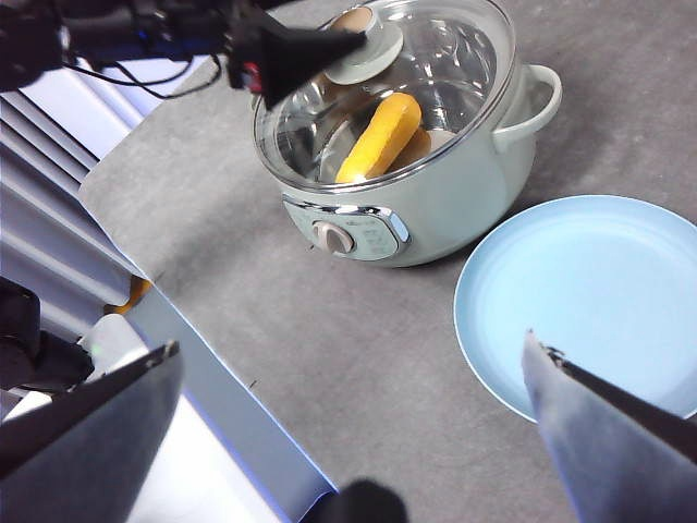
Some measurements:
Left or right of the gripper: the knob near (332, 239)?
left
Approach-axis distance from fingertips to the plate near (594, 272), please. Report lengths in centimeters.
roughly 25.2 cm
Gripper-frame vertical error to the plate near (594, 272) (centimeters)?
down: 8.1 cm
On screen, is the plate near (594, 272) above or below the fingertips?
above
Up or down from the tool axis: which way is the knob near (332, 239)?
down
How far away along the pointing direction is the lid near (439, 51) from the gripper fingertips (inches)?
roughly 14.9 in
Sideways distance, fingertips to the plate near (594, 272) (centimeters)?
right: 19.2 cm
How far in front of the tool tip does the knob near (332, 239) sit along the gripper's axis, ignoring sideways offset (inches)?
roughly 10.7 in
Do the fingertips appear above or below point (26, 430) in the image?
above
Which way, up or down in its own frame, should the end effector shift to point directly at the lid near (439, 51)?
up
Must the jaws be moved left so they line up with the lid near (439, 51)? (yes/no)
no
